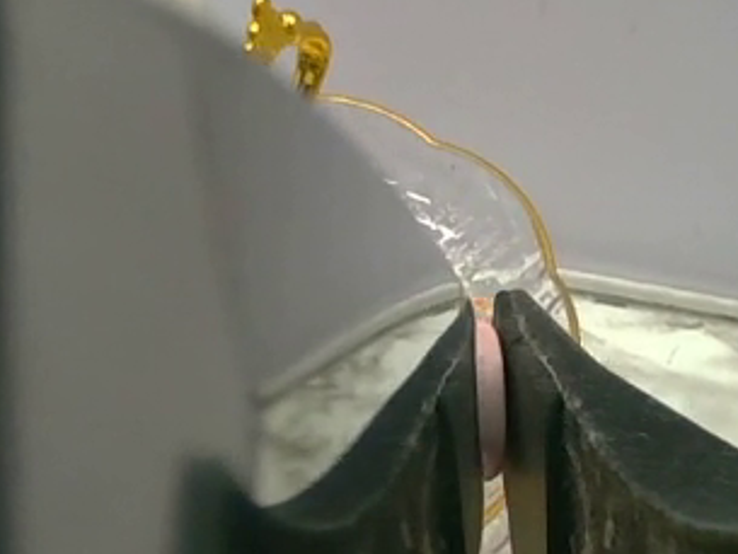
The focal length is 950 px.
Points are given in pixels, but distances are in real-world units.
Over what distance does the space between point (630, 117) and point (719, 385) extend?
0.533 feet

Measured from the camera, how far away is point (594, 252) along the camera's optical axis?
1.895 feet

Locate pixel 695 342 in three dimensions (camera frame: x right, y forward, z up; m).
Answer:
(0.191, 0.553, -0.038)

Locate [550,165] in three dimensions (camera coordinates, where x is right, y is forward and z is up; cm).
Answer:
(10.3, 53.2, 6.3)

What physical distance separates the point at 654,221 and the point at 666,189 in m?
0.026

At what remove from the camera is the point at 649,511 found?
0.215 feet

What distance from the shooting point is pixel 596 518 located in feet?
0.247

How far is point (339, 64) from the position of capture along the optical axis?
1.649 feet

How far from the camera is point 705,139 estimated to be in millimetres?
497

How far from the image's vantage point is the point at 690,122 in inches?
19.29

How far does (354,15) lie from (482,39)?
2.63 inches

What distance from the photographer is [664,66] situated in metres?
0.466

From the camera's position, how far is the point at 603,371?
107mm

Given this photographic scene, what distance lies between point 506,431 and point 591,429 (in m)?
0.040

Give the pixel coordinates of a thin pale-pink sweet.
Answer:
(485,414)
